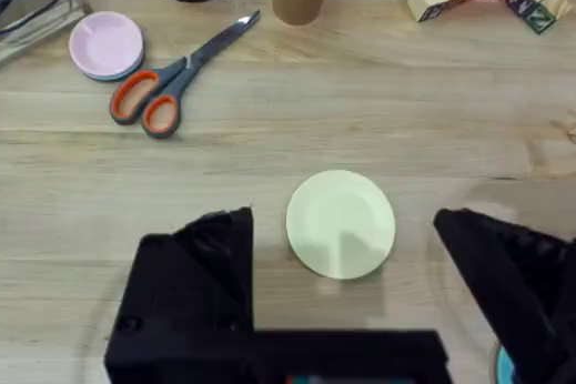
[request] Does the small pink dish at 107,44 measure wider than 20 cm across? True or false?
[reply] False.
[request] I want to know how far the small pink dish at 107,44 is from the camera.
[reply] ~45.4 cm.
